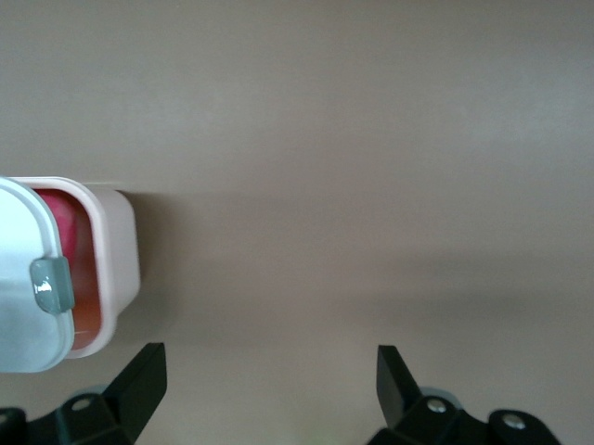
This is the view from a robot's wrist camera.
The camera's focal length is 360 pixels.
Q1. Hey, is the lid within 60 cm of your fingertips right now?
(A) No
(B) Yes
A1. (B)

